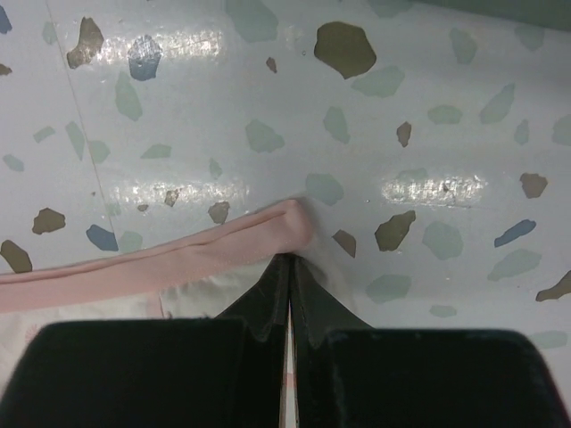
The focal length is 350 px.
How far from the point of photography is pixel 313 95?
12.4 cm

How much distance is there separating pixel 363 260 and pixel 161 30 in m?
0.12

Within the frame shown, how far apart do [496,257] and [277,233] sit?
0.09m

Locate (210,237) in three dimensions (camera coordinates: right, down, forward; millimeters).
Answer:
(-36, 8, 151)

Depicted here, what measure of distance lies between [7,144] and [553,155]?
0.21 m

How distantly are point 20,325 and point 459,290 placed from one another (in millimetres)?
220

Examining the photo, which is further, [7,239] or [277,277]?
[7,239]

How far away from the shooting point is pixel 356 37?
0.12 m

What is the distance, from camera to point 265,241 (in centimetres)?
14.7

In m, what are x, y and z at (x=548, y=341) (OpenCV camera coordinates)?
(0.114, 0.054, 0.155)

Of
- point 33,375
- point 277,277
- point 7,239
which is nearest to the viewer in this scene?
point 33,375

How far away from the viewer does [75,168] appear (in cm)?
14.5

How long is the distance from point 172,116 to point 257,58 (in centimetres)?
3.9

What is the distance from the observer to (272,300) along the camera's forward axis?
9.3 cm

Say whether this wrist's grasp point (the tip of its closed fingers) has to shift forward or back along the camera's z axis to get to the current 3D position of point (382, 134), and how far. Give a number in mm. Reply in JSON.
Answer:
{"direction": "back", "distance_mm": 23}

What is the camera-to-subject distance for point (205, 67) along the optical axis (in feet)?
0.41

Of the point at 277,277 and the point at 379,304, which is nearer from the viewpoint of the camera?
the point at 277,277

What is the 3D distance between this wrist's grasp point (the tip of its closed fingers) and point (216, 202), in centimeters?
3.9

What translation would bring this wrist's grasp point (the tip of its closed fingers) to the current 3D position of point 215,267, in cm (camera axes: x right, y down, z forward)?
(-3.3, 0.4, 0.6)

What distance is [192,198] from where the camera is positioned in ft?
0.48

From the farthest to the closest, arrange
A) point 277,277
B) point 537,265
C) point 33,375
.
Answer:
point 537,265
point 277,277
point 33,375

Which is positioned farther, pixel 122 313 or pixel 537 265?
pixel 122 313

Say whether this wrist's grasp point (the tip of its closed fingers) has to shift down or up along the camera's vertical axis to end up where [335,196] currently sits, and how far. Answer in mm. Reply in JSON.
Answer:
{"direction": "up", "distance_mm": 27}

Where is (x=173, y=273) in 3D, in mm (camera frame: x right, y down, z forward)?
(-54, 24, 159)

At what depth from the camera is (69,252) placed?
163 millimetres

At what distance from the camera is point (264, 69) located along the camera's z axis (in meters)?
0.12

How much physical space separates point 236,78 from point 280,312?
0.275ft
